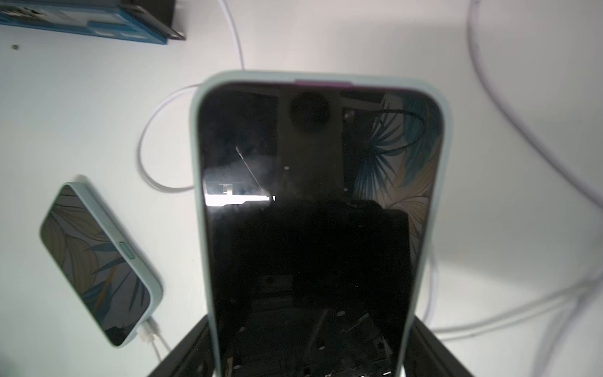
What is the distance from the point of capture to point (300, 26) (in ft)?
0.60

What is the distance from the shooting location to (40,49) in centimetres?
27.2

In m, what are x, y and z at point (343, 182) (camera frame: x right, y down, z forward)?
(0.013, -0.002, 0.071)

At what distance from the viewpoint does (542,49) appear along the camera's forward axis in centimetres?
13.6

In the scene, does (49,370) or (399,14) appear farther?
(49,370)

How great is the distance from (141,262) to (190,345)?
0.18m

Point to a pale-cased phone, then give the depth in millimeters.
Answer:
(315, 204), 73 millimeters

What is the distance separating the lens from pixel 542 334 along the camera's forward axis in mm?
132

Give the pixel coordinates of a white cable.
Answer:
[237,42]

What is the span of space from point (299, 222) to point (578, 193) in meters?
0.17

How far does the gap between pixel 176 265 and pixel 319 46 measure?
0.679 feet

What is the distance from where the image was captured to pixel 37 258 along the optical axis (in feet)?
0.87

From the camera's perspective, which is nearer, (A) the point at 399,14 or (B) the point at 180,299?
(A) the point at 399,14

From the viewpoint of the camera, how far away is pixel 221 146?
70mm

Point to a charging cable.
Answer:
(149, 328)

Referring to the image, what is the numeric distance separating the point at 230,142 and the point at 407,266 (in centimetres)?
6.7

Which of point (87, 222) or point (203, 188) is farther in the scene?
point (87, 222)

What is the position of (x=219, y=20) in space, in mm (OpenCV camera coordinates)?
(-69, -133, 203)

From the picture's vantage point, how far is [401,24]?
0.16 metres

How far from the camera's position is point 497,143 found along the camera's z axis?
0.14 metres
